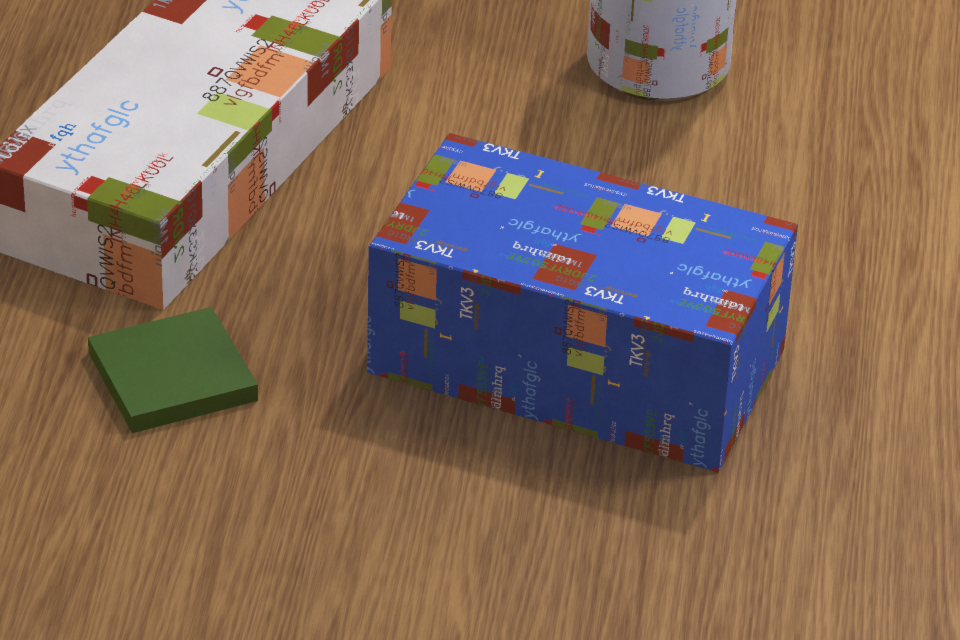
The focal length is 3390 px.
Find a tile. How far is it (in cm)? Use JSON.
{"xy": [172, 369], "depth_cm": 141.6}
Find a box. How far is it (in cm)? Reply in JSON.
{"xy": [580, 300], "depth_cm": 136.4}
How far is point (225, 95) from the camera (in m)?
1.50
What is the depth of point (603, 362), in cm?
137.7
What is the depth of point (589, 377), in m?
1.39
